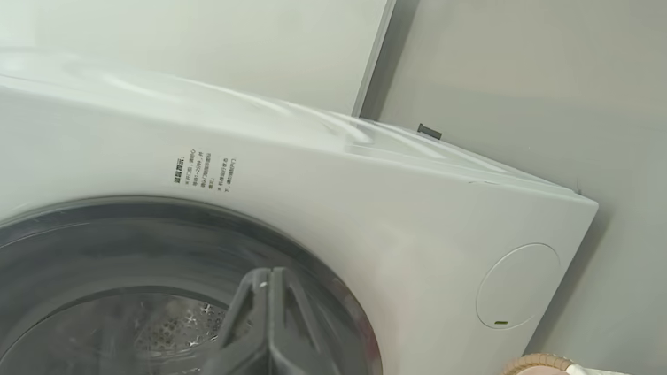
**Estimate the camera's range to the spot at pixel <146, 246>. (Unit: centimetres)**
About 36.0 centimetres.

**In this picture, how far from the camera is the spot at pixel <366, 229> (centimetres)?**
About 43.1 centimetres.

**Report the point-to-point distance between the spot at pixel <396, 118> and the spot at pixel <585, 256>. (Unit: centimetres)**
Just about 64.6 centimetres.

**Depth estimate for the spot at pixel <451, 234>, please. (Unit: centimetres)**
Roughly 46.5 centimetres from the viewpoint.

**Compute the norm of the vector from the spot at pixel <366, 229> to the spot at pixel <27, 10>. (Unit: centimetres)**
It's about 84.9 centimetres.

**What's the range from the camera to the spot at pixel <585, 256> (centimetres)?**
Maybe 55.8 centimetres.

